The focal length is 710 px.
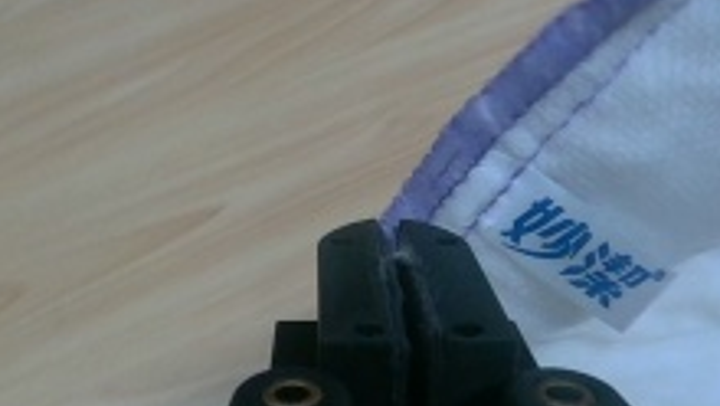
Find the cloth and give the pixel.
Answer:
[688, 112]

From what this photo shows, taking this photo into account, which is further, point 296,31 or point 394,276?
point 296,31

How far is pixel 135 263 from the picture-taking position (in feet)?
0.78

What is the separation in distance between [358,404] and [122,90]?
248mm

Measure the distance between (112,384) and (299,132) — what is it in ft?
0.38

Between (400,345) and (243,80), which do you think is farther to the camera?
(243,80)

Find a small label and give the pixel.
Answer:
[587,263]

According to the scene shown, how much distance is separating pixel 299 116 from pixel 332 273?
0.616 feet

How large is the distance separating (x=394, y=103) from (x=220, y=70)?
0.08 metres

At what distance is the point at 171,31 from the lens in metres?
0.32

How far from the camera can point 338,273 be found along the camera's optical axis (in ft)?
0.32

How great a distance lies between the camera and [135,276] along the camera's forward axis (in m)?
0.23

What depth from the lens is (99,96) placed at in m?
0.29

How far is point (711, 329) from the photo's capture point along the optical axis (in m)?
0.21

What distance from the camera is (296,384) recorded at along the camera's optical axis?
74 mm

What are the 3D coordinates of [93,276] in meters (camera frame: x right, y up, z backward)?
(-0.091, -0.025, -0.235)

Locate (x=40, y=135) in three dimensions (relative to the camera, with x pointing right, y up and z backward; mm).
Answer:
(-128, 27, -281)

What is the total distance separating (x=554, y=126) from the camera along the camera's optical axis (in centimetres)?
14.5

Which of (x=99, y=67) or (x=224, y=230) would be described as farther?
(x=99, y=67)
